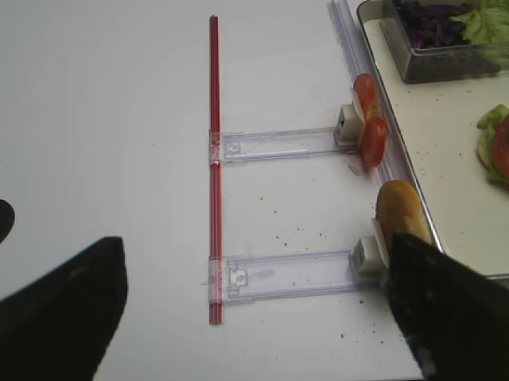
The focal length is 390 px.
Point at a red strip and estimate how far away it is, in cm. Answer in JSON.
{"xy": [216, 224], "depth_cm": 36.1}
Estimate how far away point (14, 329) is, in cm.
6.9
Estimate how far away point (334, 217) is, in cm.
35.9
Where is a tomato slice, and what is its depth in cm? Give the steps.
Position in the image: (375, 130)
Edges: (368, 168), (378, 116)
Span in pixels = sqrt((378 - 368)^2 + (168 - 116)^2) = 53 px
Real span: about 4.9 cm
Distance from the camera = focal length * real span / span in pixels = 390 * 4.9 / 53 = 36.1 cm
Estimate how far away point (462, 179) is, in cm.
37.3
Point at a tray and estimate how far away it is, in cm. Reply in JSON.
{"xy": [437, 114], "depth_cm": 41.8}
